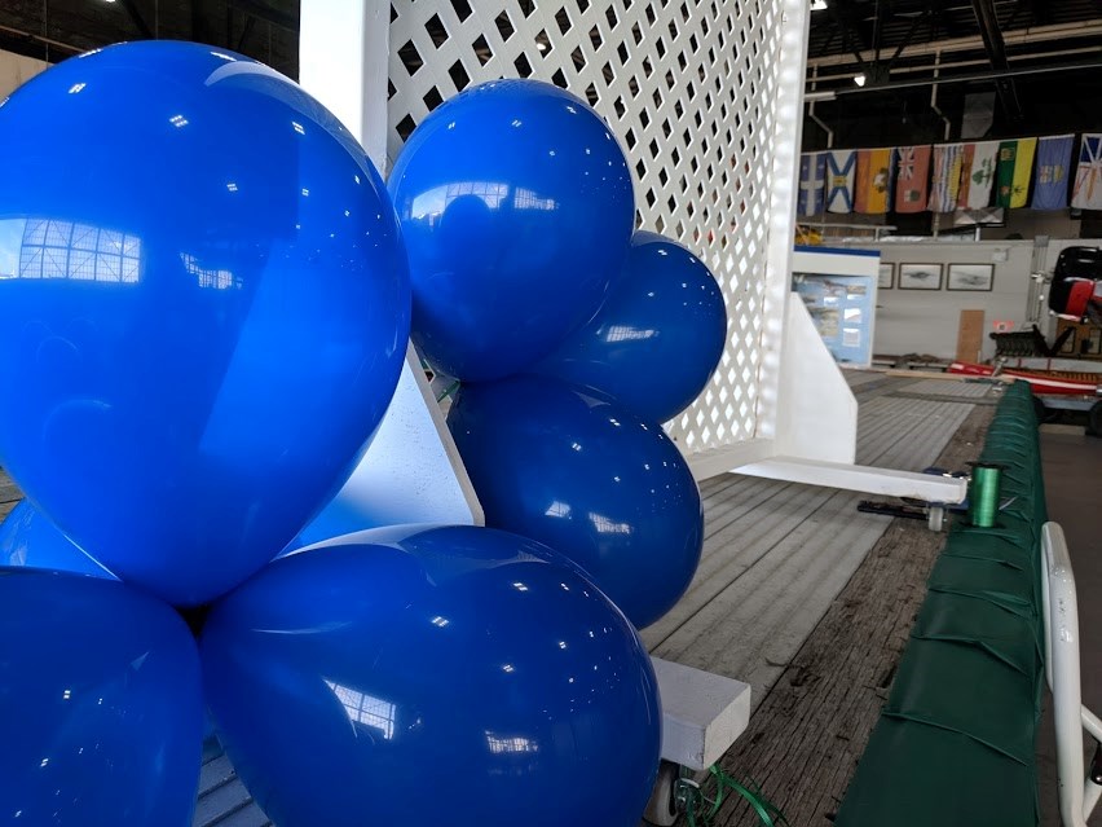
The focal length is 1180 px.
The width of the blue balloon at (510, 223) is twenty-three centimetres.
Looking at the white platform base at (859, 478) and the blue balloon at (510, 223), what sits nearer the lens is the blue balloon.
